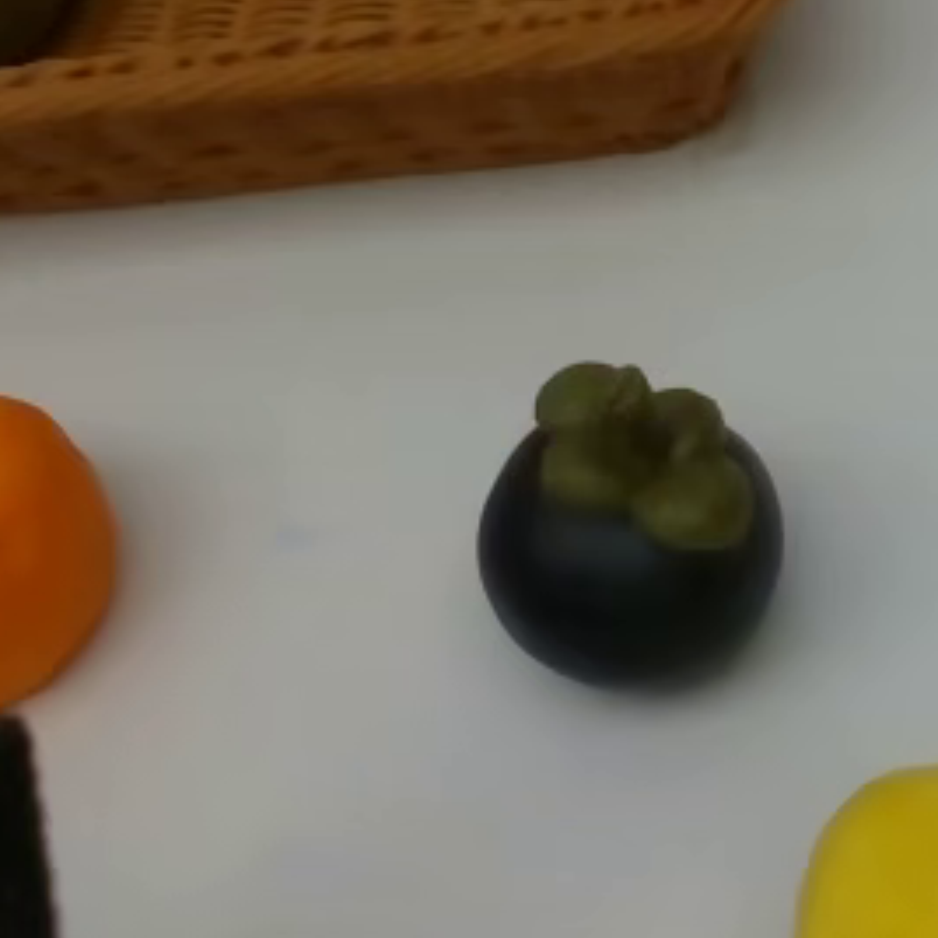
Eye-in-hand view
Q1. With the gripper at the image centre, which of its sides is more likely to bump the mangosteen, left or right?
A1. Right

Q2. If you cut the picture in two and binned the half with the mangosteen, which half, left or right, did you bin?
A2. Right

